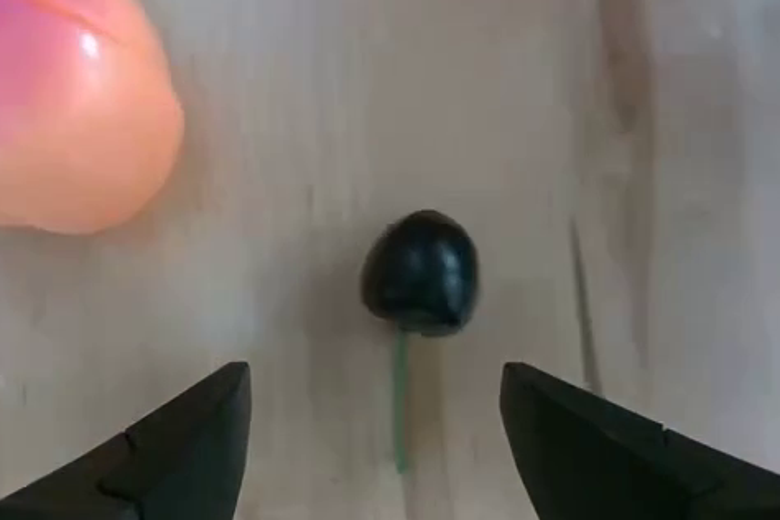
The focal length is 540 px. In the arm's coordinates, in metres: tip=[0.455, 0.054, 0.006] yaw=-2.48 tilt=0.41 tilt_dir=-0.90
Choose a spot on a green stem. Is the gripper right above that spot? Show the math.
Green stem: at (399, 364)
Where the gripper would land: (387, 378)
Offset right in the image ~ 0.003 m
Offset up in the image ~ 0.003 m
Image right, in the arm's axes = (cos(yaw), sin(yaw)) = (cos(-2.48), sin(-2.48)) = (-0.789, -0.614)
Image up, in the arm's axes = (-sin(yaw), cos(yaw)) = (0.614, -0.789)
Move = offset right * image right + offset up * image up = 0.003 * (-0.789, -0.614) + 0.003 * (0.614, -0.789) = (-0.001, -0.004) m
New position = tip + move = (0.455, 0.054) + (-0.001, -0.004) = (0.454, 0.050) m
Distance to move = sqrt((-0.001)**2 + (-0.004)**2) = 0.004 m
Lined up (within 0.02 m)? 0.004 < 0.02, so yes
